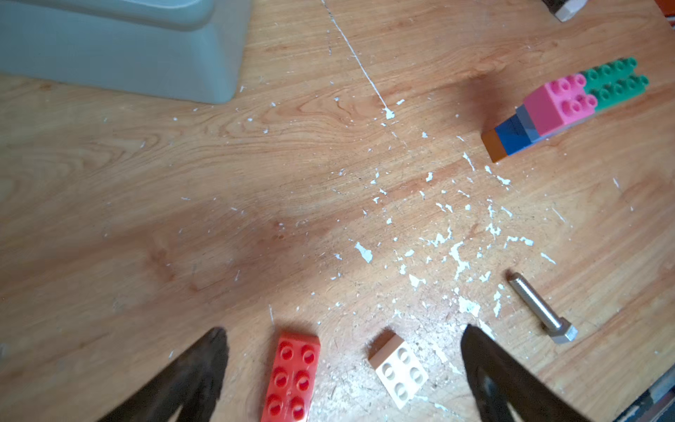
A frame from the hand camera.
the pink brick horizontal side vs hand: right
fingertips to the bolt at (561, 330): 24.4 centimeters
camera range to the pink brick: 17.3 centimeters
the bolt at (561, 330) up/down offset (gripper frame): 10.8 centimeters down
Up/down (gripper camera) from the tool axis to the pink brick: up
